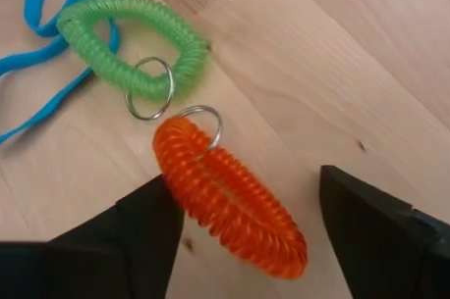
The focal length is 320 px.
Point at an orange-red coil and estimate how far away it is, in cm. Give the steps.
Position in the image: (222, 196)
Opposite edges: (157, 130), (300, 274)
Size in pixels = √((300 - 157)² + (274 - 130)²) = 203 px
Real size ≈ 5.8 cm
Depth = focal length · real size / size in pixels = 320 · 5.8 / 203 = 9.1 cm
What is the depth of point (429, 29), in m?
0.108
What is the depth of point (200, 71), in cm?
11.2
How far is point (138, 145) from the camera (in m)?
0.111
